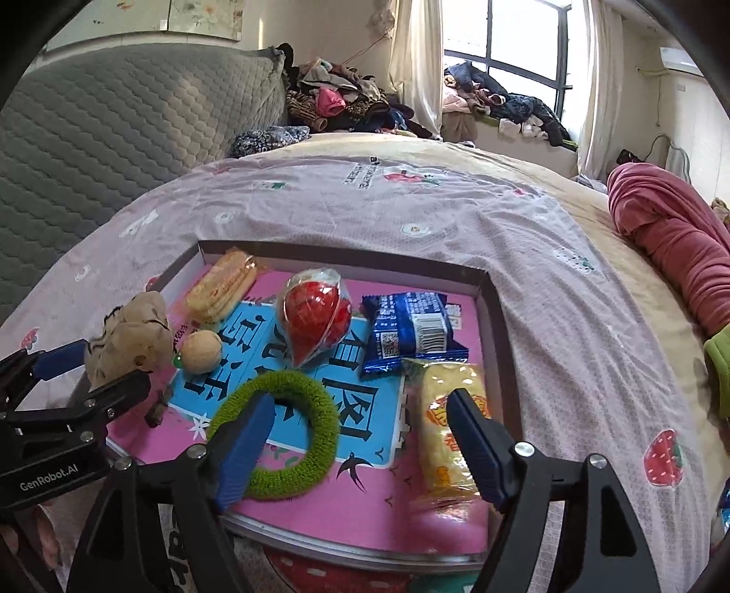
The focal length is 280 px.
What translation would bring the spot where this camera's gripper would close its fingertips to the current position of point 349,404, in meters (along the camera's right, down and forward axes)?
(-0.009, 0.018, 0.042)

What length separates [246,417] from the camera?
90 mm

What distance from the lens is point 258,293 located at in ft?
0.81

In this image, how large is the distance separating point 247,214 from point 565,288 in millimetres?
427

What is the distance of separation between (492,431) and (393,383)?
104 mm

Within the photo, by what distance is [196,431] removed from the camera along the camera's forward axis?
14.9cm

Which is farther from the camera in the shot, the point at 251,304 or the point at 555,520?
the point at 251,304

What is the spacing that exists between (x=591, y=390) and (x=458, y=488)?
153mm

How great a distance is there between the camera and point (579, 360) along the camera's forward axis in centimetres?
18.9

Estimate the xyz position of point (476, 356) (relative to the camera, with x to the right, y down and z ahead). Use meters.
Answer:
(0.085, 0.028, 0.196)

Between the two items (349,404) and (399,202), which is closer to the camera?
(349,404)

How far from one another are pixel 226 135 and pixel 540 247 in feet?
3.65

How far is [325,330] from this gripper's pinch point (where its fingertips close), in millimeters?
53

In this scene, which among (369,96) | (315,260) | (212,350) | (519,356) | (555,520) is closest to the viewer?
(555,520)

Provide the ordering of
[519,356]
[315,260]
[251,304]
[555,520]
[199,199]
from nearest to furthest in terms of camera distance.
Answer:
[555,520] → [519,356] → [251,304] → [315,260] → [199,199]

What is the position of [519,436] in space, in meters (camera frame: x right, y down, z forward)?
(0.086, 0.064, 0.126)

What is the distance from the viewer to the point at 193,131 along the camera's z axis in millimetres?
666

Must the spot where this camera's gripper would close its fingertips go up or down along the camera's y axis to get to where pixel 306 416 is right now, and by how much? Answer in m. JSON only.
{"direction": "down", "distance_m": 0.024}

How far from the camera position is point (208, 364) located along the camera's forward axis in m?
0.17

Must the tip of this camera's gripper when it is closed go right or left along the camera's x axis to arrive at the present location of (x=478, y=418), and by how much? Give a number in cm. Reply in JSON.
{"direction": "right", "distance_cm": 4.0}

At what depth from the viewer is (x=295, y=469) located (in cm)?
12.6

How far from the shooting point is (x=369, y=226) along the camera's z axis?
330 mm

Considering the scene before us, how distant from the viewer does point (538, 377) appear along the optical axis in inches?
7.17

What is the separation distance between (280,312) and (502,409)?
0.15 metres

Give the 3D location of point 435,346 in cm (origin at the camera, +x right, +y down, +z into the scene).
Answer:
(4.8, 1.8, 18.2)

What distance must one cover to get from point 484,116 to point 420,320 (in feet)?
8.57

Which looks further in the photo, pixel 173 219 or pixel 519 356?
pixel 173 219
